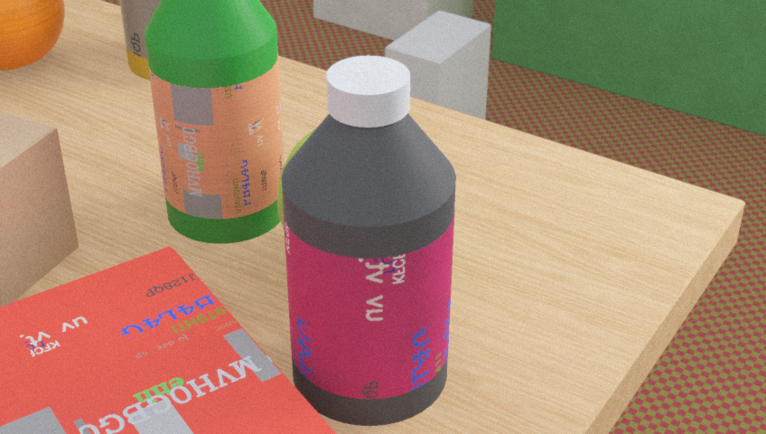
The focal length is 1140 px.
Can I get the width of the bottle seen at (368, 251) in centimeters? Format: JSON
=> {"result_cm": 6.4}
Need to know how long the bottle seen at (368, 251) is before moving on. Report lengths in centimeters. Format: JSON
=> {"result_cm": 14.9}
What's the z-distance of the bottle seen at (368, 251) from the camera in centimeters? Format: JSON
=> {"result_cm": 41.2}
